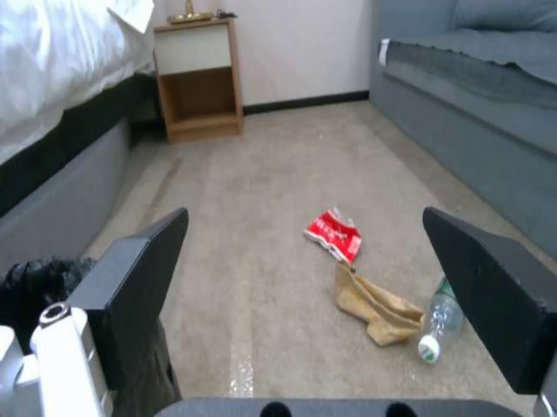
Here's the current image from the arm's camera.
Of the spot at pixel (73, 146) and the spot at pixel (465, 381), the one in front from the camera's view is the spot at pixel (465, 381).
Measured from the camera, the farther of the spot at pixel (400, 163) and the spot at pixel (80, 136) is the spot at pixel (400, 163).
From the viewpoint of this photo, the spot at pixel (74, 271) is 30.6 cm away.
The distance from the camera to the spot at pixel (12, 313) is 30.9 cm.
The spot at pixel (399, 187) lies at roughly 97.1 cm from the camera.
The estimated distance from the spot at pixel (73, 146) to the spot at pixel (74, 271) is 71.4 cm.
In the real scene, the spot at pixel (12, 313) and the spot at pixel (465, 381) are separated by 62.9 cm, point to point.
